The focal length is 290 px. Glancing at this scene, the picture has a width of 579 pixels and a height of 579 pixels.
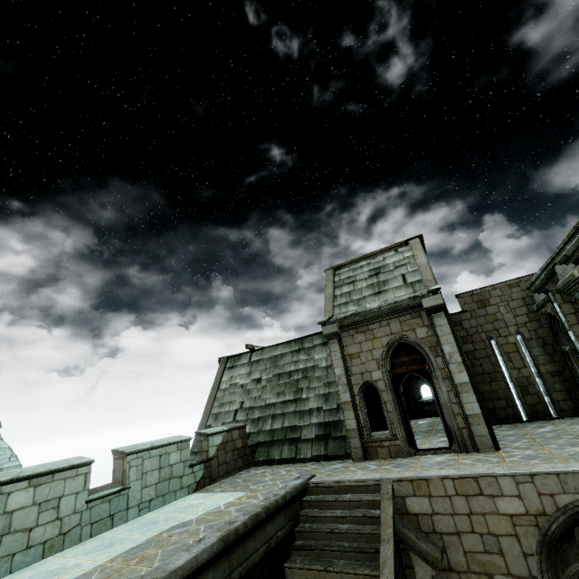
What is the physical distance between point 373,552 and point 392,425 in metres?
3.99

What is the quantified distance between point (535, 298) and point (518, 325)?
135cm

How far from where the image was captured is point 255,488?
871cm

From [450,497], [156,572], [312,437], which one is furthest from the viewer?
[312,437]

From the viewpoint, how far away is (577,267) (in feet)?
26.1

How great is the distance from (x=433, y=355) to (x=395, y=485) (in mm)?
4167

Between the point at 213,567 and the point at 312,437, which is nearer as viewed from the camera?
the point at 213,567

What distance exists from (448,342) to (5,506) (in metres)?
11.7

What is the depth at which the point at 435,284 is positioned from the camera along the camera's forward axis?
10.5 m

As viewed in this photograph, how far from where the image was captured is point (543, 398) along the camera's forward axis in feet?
37.9

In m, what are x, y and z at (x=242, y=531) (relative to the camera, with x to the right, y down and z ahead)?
(-0.92, 4.80, 5.75)

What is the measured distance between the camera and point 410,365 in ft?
33.1

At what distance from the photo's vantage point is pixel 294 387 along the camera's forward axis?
1403 centimetres

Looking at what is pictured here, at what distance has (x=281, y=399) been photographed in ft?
45.6

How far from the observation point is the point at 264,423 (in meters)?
13.4

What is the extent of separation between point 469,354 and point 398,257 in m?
5.46

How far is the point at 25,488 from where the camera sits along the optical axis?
6.07 metres

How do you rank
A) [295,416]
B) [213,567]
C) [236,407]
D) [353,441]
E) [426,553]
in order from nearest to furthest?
[213,567] < [426,553] < [353,441] < [295,416] < [236,407]

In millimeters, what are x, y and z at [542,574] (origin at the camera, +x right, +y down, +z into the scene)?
(4992, 5634, 5715)

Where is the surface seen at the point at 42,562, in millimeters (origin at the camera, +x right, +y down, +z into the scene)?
(-5005, 5517, 5855)

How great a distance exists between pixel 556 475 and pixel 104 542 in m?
9.77

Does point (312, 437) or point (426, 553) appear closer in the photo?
point (426, 553)

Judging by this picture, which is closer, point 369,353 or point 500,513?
point 500,513
